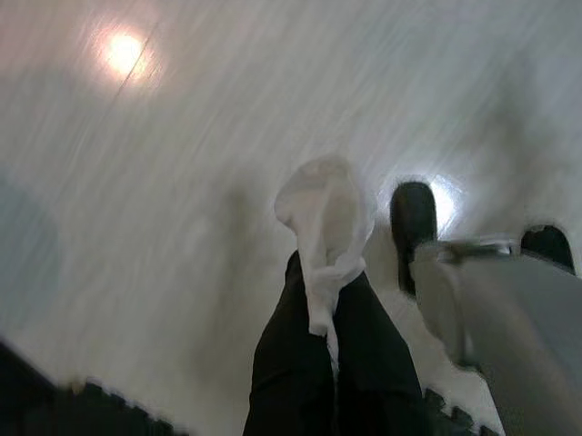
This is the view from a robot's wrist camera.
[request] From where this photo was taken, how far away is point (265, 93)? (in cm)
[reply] 59.1 centimetres
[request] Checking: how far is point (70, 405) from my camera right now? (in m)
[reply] 0.621 metres
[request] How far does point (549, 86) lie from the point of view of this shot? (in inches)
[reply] 22.3 inches
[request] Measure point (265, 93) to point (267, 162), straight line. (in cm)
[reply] 10.9 centimetres
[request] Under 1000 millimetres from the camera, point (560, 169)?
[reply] yes
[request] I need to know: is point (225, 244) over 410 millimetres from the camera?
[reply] yes
